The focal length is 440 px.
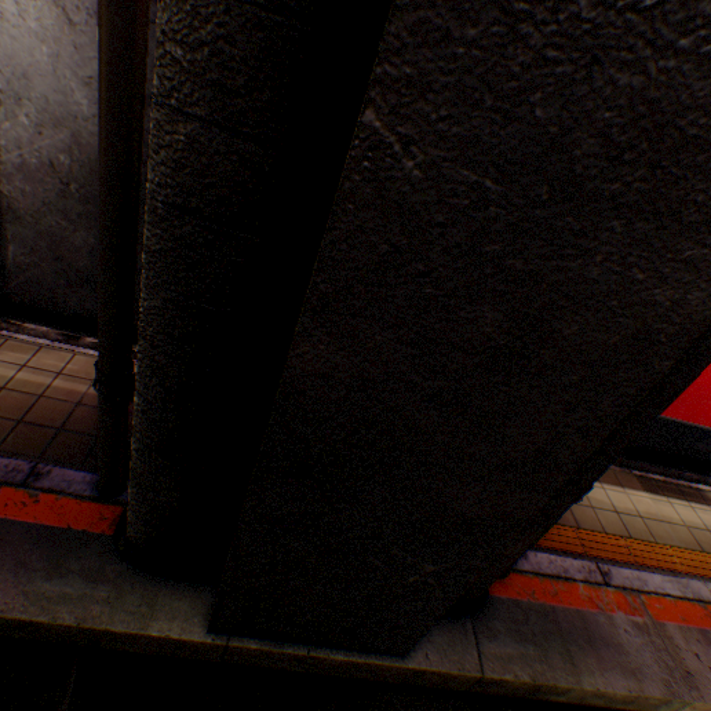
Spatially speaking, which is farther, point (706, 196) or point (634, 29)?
point (706, 196)

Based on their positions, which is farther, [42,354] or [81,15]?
[42,354]

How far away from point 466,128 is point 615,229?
2.08 ft

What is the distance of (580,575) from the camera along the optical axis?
15.5ft

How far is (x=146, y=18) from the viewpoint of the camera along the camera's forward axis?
1814 millimetres

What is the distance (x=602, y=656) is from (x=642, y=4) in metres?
4.88

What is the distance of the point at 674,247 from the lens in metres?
1.53

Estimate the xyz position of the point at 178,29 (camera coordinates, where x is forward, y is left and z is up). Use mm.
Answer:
(1449, 626, 1153)

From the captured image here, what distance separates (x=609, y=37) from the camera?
1.14 m

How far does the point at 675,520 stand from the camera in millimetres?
5856

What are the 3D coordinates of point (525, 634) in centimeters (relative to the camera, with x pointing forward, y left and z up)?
(407, -147, -239)

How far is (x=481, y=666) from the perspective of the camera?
3751 millimetres

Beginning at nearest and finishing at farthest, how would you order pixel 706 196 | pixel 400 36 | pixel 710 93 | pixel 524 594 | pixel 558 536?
pixel 400 36, pixel 710 93, pixel 706 196, pixel 524 594, pixel 558 536

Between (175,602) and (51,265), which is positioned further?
(51,265)

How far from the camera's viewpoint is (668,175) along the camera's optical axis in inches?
54.1

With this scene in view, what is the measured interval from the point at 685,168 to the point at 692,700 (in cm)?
485

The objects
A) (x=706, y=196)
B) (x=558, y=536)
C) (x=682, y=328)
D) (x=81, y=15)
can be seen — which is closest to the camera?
(x=706, y=196)

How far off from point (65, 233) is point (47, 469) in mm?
2225

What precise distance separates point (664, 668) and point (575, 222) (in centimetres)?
472

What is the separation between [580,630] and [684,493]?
3.26 m

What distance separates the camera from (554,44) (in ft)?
3.76

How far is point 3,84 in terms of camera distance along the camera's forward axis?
340 centimetres

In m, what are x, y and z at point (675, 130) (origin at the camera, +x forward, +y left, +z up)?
(1.29, -0.95, 0.68)
